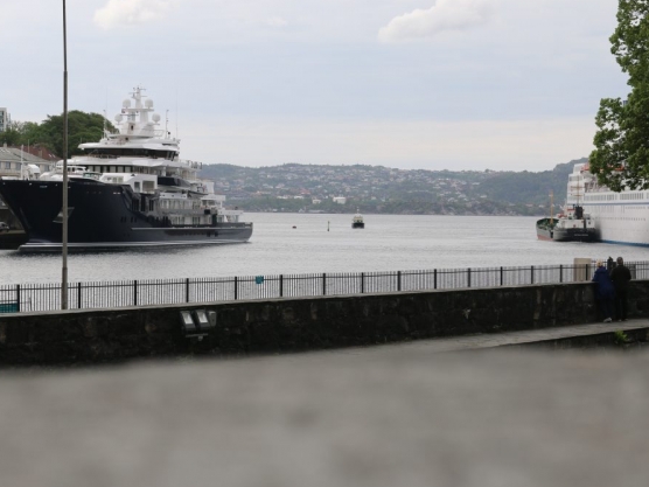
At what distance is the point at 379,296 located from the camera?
66.1ft

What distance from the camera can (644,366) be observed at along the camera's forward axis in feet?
60.8

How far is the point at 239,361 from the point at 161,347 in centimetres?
132

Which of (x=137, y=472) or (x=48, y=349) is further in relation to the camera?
(x=48, y=349)

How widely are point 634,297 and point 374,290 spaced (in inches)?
247

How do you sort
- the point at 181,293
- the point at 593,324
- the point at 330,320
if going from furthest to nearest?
1. the point at 181,293
2. the point at 593,324
3. the point at 330,320

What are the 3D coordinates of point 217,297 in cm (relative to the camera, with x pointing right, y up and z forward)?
(-266, -134, 2679)

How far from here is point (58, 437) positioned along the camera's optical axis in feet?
40.8

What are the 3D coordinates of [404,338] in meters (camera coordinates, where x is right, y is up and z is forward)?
(1.52, -1.80, 20.55)

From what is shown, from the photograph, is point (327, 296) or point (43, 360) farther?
point (327, 296)

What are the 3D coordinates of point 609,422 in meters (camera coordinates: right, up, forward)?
(3.78, -2.36, 14.30)

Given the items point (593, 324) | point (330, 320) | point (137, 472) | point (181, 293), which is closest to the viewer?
point (137, 472)

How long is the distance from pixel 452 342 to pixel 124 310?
21.1ft

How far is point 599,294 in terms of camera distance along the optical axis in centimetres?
2411

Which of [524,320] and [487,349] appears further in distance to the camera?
[524,320]

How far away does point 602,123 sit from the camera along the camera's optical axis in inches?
1460

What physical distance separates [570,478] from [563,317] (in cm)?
1222

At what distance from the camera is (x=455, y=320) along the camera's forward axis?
70.3 feet

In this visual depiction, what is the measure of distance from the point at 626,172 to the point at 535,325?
16242 mm

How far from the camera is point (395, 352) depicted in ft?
62.3

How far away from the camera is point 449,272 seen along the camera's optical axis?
2514 cm

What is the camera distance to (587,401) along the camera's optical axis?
51.0ft

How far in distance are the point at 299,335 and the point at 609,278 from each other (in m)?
8.79
